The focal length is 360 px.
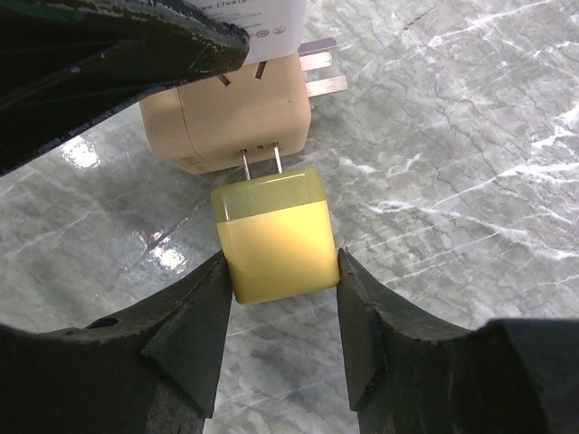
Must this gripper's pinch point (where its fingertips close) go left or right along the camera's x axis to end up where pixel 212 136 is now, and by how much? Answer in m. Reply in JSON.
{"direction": "left", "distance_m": 0.024}

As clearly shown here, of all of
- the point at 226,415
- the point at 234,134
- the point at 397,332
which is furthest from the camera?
the point at 226,415

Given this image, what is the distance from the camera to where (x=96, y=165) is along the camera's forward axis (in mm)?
174

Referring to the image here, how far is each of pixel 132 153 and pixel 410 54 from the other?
0.148 m

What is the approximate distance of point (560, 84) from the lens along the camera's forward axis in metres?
0.181

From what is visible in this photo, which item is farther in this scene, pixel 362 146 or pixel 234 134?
pixel 362 146

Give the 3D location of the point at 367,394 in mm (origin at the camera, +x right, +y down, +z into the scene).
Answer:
(16, 41, 80)

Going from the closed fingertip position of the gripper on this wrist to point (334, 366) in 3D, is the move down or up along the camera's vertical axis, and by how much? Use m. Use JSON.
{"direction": "down", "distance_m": 0.056}

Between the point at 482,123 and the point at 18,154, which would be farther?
the point at 482,123

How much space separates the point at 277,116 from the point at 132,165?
9.1 cm

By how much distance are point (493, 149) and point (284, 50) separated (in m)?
0.125

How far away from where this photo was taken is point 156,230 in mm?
174

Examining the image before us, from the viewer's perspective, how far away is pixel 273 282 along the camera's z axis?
0.129 meters

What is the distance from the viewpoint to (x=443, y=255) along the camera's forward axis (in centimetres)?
17.7

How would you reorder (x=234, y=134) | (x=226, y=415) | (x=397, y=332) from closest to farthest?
(x=397, y=332)
(x=234, y=134)
(x=226, y=415)

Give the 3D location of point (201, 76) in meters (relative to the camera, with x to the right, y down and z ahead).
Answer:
(-0.027, -0.039, 0.101)

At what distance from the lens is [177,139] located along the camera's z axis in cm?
12.4

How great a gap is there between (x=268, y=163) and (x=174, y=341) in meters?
0.112

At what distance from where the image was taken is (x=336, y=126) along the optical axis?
0.178 m

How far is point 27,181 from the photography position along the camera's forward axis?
17.3cm

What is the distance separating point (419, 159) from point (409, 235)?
1.52 inches

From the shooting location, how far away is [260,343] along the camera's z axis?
173mm

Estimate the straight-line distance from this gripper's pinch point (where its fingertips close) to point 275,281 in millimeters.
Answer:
21

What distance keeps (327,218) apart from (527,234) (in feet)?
0.388

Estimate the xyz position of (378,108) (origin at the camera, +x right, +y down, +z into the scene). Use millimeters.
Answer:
(41, -54, 179)

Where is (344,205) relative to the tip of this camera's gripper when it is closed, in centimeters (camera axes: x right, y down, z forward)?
(2.9, -2.3, 2.7)
